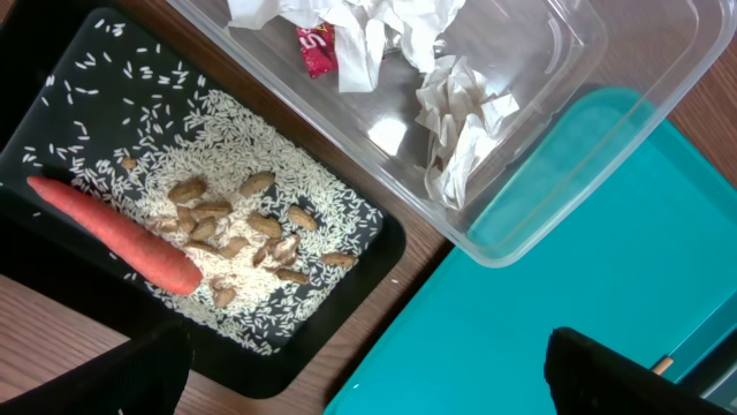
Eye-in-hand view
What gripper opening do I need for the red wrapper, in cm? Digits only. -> 2.0
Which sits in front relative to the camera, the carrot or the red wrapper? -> red wrapper
